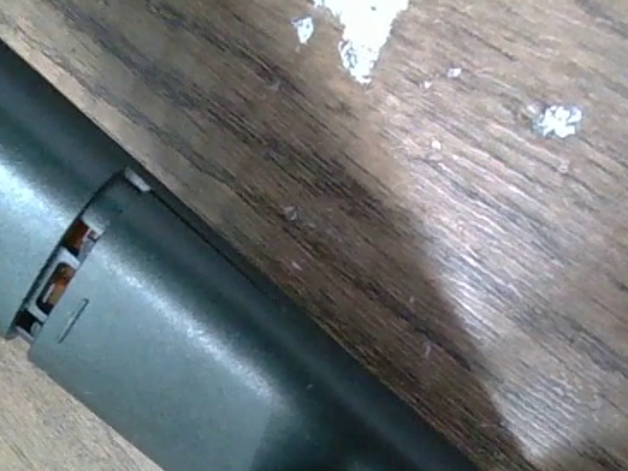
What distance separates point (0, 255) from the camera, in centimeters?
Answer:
The camera is 9cm from point (0, 255).
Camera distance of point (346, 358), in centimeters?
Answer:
Its depth is about 9cm.
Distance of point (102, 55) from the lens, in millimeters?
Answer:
125mm.
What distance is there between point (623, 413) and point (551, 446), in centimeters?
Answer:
That's roughly 1cm.
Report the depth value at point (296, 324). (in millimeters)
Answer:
It's 91mm away.
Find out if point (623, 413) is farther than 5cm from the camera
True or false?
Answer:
True
